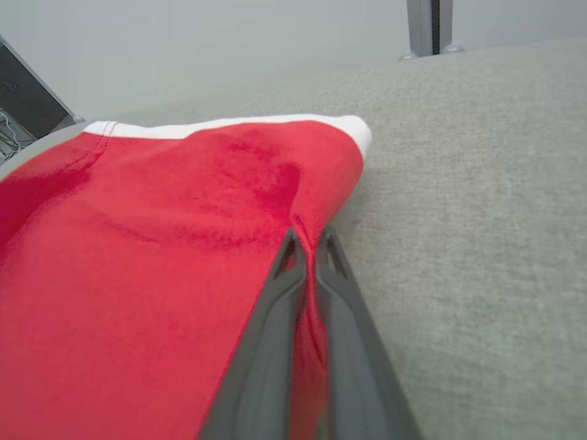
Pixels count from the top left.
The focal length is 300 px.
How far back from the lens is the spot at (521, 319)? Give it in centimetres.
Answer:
Around 8.7 centimetres.
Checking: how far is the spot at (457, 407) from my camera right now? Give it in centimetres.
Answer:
It's about 7.9 centimetres away.
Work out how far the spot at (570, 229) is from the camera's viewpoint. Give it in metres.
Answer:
Close to 0.098 metres.
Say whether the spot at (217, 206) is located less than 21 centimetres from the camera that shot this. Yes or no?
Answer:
yes
